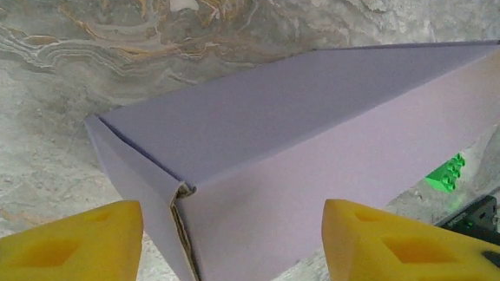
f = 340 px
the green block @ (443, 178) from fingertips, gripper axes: Right by 25.0 cm; down by 19.0 cm; forward by 24.7 cm
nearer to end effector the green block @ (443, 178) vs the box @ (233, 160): The box
